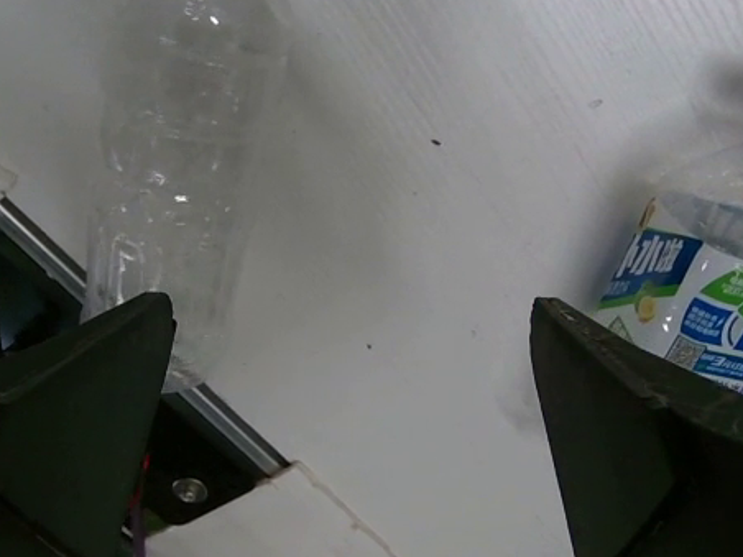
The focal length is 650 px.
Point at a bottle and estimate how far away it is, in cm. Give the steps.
Position in the image: (198, 41)
Opposite edges: (105, 91), (264, 125)
Span in the image = √((264 − 105)² + (125 − 91)²) = 163 px
Real span ≈ 6.8 cm
Depth = focal length × real span ÷ span in the image = 650 × 6.8 ÷ 163 = 27.1 cm
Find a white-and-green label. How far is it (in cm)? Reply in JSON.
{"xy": [724, 317], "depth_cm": 23.5}
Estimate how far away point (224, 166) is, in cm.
28.3
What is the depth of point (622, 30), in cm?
25.0
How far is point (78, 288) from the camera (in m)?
0.315
